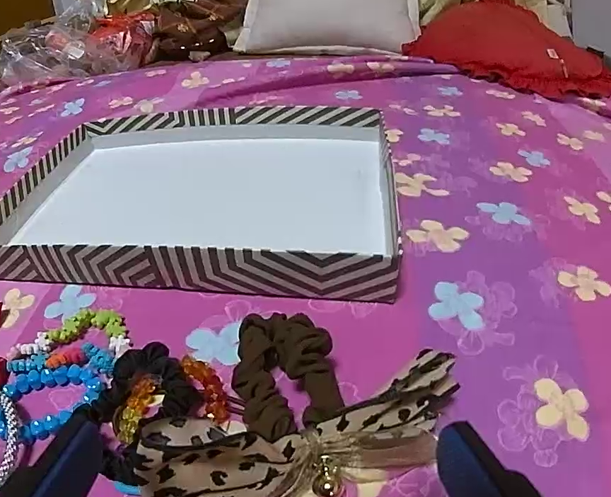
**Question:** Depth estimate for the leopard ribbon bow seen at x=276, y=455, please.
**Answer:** 15.1cm

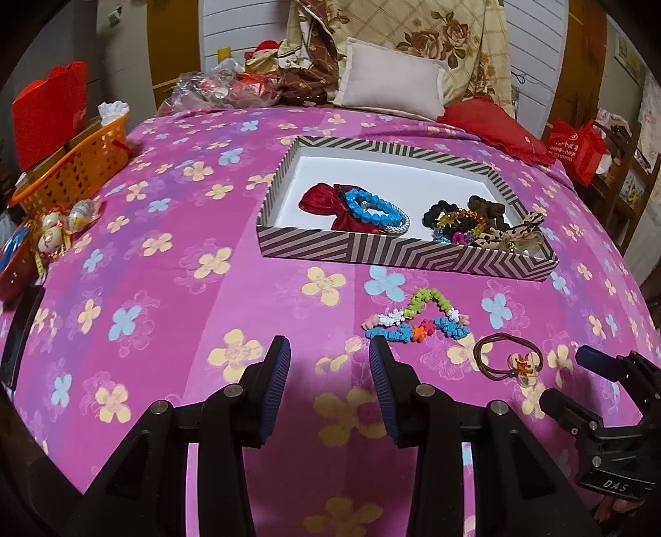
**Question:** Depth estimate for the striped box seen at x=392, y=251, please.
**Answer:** 20.6cm

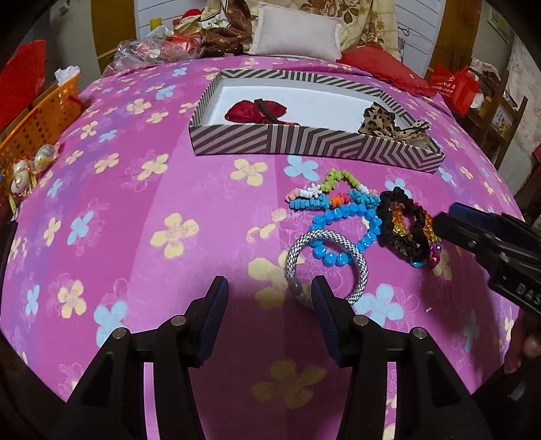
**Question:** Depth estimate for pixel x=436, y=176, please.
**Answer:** 22.4cm

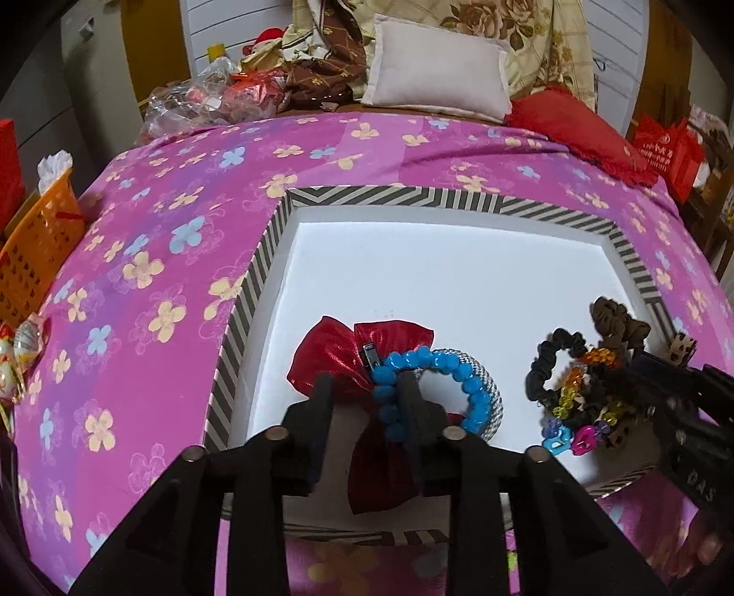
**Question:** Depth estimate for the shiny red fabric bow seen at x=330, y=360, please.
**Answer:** 14.3cm

